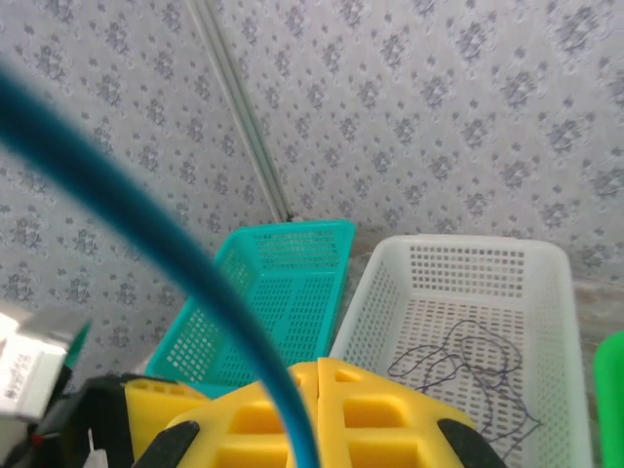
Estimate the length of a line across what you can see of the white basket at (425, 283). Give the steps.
Physical span ~ 27.1 cm
Edge pixels: (331, 351), (579, 351)
Span in the image = 579 - 331 = 248 px
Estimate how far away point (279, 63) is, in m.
0.715
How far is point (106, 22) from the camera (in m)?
0.613
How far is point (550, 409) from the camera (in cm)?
40.6
